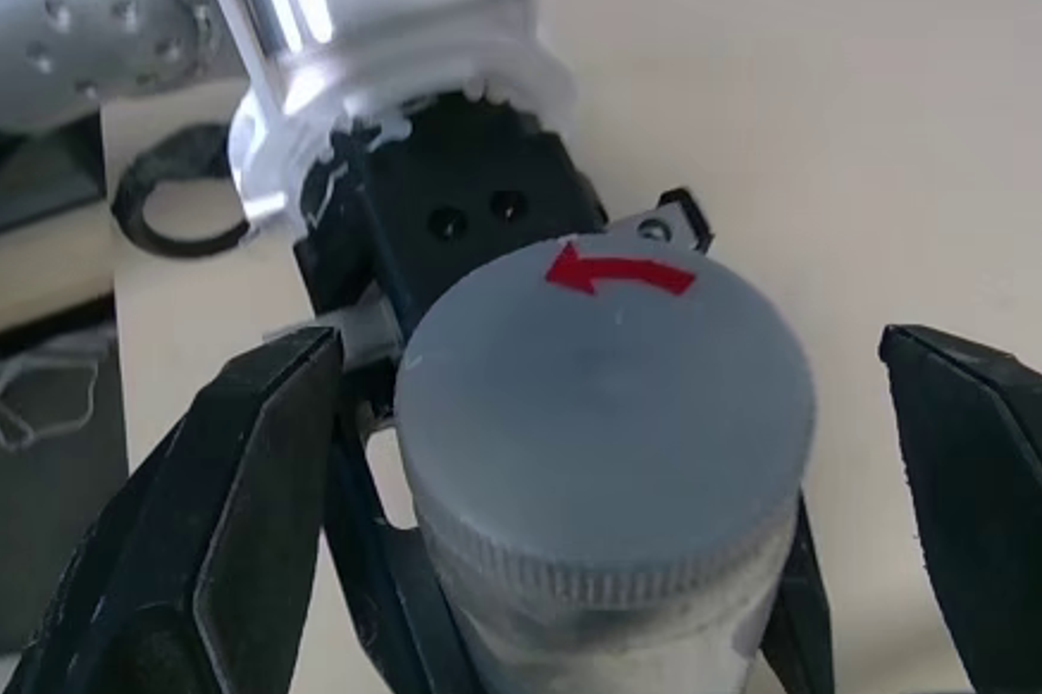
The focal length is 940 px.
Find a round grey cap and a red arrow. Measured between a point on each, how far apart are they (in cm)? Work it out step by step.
Round grey cap: pixel (606, 399), depth ≈ 10.0 cm
Red arrow: pixel (573, 270), depth ≈ 11.3 cm
Offset in the image plane ≈ 1.4 cm
Depth offset = 11.3 − 10.0 = 1.3 cm
Distance = √(offset in the image plane² + depth offset²) = √(1.4² + 1.3²) = 1.9 cm
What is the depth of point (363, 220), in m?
0.141
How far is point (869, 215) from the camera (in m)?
0.323
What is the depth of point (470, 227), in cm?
13.8
